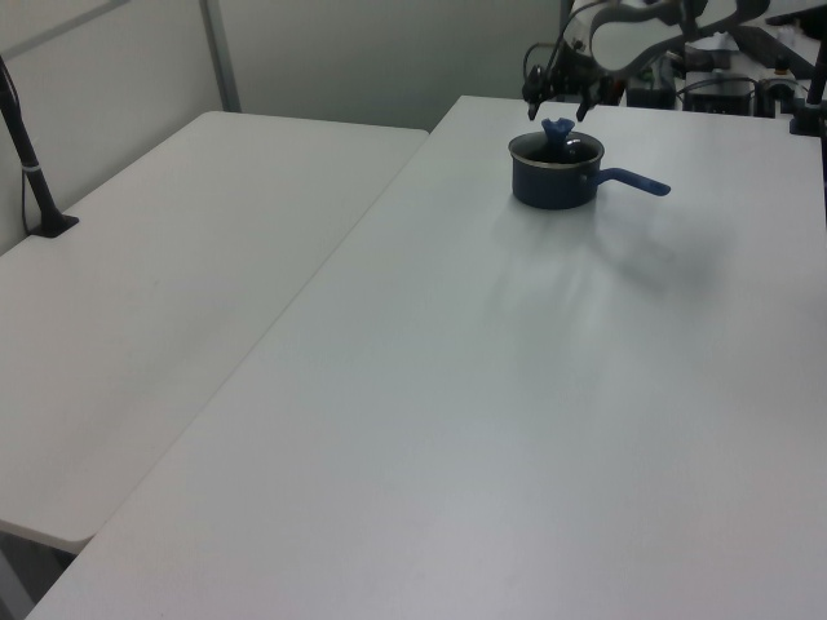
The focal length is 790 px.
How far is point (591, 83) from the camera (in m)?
1.345
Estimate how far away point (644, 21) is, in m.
1.063
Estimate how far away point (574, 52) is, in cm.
127.2
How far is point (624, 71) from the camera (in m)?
1.121
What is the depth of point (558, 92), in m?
1.345
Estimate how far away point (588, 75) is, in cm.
129.4
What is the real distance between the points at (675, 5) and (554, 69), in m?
0.312
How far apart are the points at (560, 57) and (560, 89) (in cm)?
5.8
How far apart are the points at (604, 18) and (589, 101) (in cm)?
28.2
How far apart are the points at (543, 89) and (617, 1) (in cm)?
22.8
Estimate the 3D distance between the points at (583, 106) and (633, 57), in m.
0.311
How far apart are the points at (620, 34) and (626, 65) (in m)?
0.044
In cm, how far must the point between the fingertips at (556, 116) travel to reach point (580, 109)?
4.6
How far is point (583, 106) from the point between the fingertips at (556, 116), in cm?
5.0
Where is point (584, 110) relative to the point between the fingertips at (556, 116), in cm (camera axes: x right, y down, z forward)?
4.7, -0.7, -1.8
